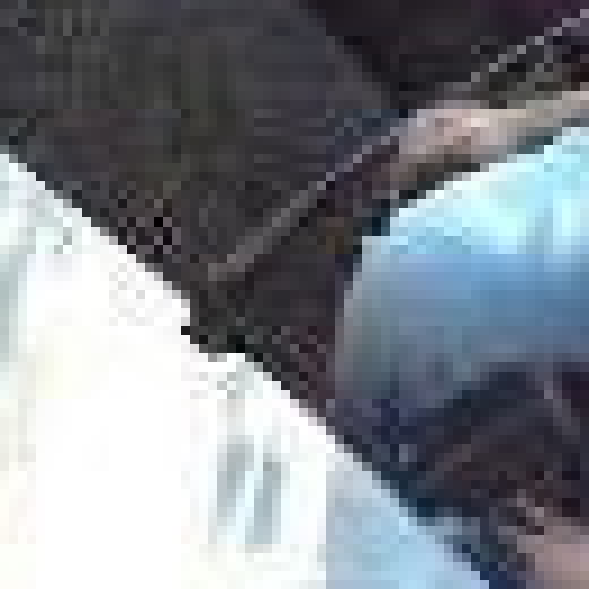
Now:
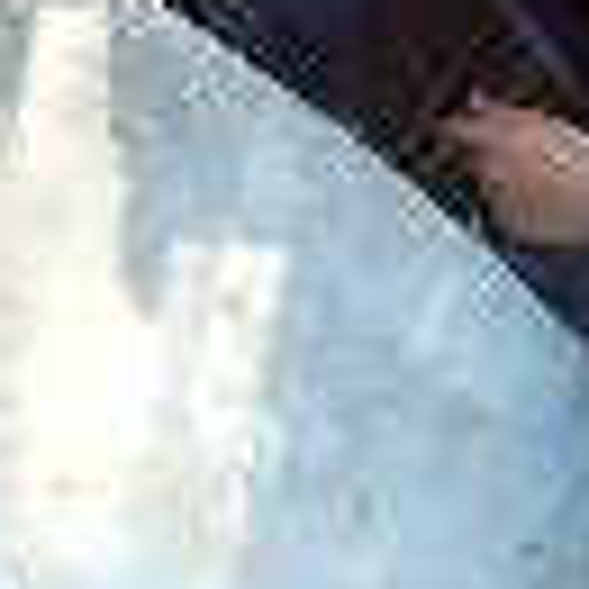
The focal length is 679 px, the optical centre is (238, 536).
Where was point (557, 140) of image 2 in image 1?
[586, 554]
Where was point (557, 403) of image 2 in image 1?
out of view
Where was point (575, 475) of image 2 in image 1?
out of view
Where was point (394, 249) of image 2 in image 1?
out of view
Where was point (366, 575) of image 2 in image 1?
out of view
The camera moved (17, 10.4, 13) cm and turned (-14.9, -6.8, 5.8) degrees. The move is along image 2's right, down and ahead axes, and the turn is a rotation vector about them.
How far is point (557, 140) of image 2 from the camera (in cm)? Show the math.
Match in image 1: (586, 554)
Lens distortion: too large to triangulate
Depth by eye ~ 39.8 cm
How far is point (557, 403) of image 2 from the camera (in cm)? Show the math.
Match in image 1: out of view, so can't triangulate
Depth by eye ~ 50.9 cm
